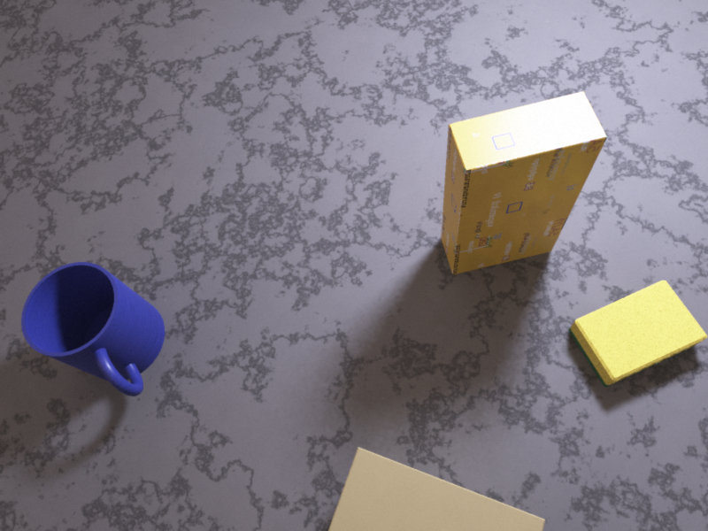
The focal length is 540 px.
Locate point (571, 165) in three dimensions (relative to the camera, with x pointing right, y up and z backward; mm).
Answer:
(153, 70, -384)

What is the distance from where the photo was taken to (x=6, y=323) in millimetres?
554

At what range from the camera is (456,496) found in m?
0.382

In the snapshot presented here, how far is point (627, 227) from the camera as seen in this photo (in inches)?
20.46

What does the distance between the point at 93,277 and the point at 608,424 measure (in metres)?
0.462

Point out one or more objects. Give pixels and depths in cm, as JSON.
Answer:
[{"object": "box", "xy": [515, 180], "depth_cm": 38.6}, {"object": "sponge", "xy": [635, 333], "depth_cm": 45.1}, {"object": "mug", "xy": [82, 315], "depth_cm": 52.3}]

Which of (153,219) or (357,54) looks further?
(357,54)

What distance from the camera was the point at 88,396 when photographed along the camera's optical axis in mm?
512

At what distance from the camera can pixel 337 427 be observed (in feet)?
1.555

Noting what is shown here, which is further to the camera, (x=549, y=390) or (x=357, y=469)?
(x=549, y=390)

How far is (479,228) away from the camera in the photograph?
443 millimetres

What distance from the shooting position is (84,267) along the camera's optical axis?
47.0 centimetres

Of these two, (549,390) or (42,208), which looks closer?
(549,390)

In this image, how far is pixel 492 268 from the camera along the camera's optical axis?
51.8 cm

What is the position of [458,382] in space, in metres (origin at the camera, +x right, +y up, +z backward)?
(0.092, -0.103, -0.478)

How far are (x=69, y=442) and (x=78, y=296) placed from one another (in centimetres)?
13.3

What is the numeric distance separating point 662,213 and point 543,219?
154 millimetres

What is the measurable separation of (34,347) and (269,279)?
20.8 centimetres
